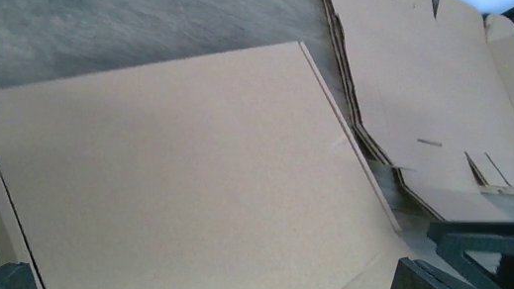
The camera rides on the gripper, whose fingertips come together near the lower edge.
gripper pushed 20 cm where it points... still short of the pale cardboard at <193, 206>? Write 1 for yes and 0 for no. 0
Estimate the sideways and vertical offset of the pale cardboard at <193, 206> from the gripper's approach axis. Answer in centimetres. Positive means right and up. -1.1, -5.3
